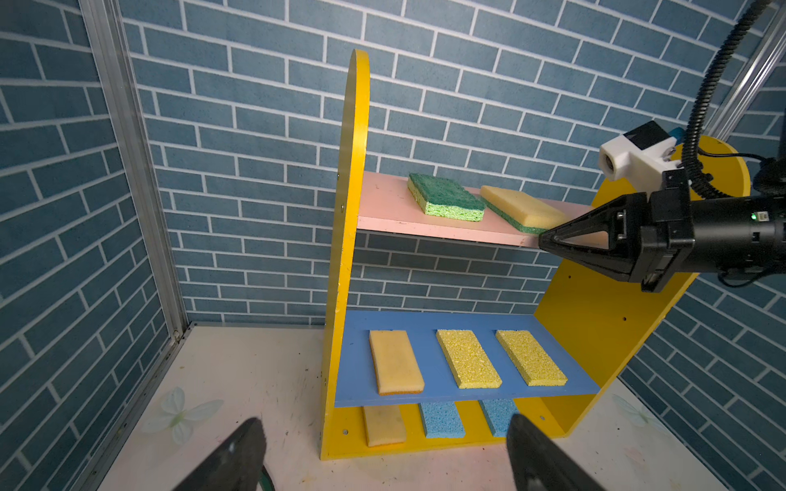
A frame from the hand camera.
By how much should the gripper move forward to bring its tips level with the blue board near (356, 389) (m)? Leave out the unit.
0.240
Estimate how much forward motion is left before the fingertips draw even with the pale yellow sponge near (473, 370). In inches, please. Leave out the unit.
11.3
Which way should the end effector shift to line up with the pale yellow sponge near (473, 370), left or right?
right
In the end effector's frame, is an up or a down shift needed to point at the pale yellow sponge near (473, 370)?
down
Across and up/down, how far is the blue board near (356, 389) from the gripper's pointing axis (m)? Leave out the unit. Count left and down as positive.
(0.036, 0.258)
